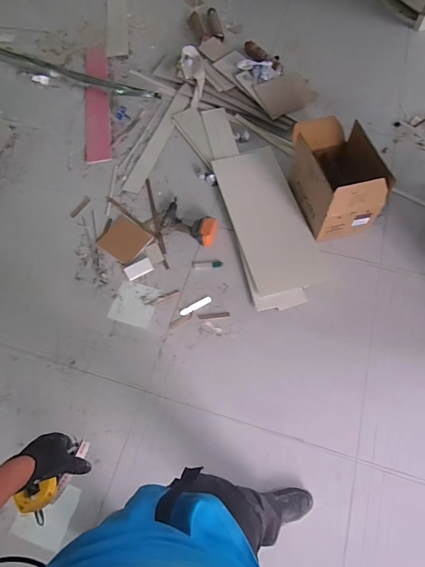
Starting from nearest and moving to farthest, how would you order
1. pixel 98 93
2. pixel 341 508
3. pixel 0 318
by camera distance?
pixel 341 508, pixel 0 318, pixel 98 93

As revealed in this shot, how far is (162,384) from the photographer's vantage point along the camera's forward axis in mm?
1350

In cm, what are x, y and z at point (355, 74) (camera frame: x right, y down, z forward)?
(69.8, -101.7, 173.9)

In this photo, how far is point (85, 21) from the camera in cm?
192.2

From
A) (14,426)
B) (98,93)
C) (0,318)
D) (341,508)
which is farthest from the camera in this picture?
(98,93)

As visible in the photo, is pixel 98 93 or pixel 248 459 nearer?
pixel 248 459

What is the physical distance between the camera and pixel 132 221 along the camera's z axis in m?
1.579

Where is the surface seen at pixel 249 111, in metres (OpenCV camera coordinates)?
(0.169, -0.790, 1.642)

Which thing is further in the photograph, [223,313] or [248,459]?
[223,313]

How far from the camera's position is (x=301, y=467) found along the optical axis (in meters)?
1.192

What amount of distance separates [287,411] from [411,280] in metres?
0.678

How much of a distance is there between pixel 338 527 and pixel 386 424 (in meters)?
0.358

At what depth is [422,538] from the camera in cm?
106.7

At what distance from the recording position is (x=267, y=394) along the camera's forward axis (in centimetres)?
131.3

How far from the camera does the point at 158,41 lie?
74.35 inches

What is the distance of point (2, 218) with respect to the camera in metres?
1.617

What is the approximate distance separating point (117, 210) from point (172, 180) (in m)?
0.282

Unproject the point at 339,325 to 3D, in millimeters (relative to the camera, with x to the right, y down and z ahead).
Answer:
(479, 160, 1346)

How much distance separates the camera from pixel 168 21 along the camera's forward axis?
6.259ft

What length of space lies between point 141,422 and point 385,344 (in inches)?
36.50

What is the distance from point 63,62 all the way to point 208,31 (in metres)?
0.758

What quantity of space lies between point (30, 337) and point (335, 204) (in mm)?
1259

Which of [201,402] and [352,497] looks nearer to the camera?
[352,497]
